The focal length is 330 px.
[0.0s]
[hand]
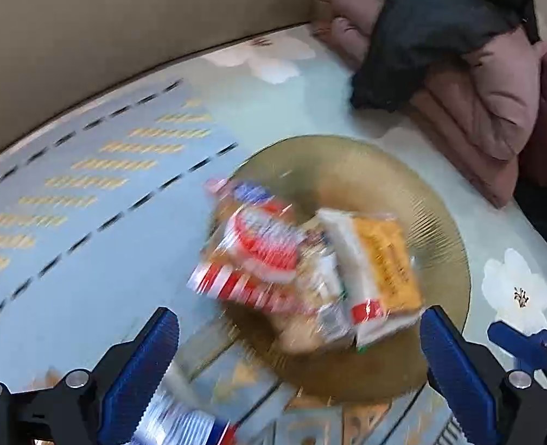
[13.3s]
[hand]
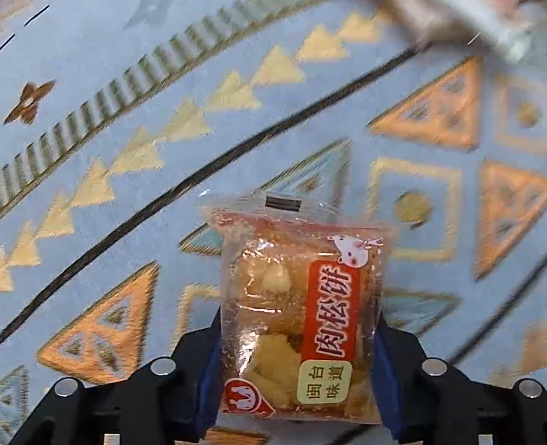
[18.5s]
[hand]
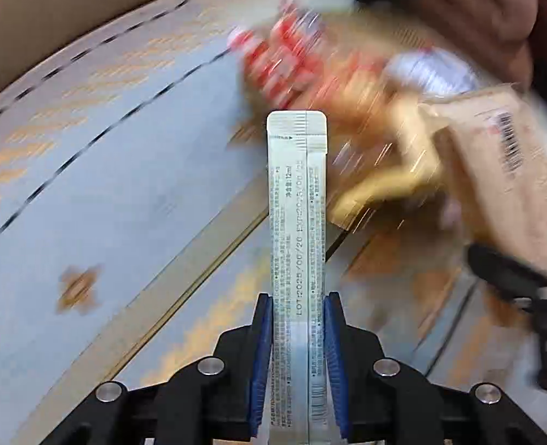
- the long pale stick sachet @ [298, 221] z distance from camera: 0.12 meters.
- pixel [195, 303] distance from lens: 0.25 meters.
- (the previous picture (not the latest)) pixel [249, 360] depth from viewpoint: 0.10 meters.
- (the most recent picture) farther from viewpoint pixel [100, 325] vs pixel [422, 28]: Pixel [422, 28].
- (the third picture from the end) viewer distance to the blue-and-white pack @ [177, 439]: 0.20 meters.
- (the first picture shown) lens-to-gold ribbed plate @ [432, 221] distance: 0.35 meters.
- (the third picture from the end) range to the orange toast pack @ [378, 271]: 0.31 meters.
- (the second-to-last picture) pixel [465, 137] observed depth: 0.15 meters.
